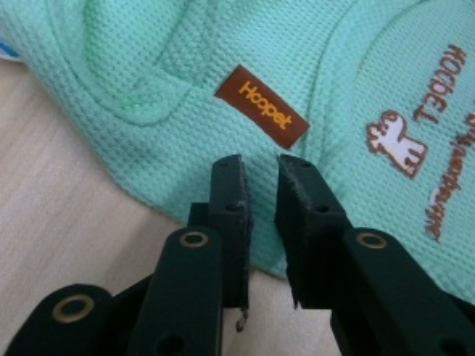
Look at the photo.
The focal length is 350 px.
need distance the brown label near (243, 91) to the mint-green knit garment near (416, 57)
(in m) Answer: About 0.076 m apart.
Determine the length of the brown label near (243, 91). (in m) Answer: Roughly 0.026 m.
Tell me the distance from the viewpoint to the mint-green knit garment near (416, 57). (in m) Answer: Depth: 0.132 m.
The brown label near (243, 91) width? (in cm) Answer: Probably around 1.1 cm.
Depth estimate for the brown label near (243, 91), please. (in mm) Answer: It's about 101 mm away.
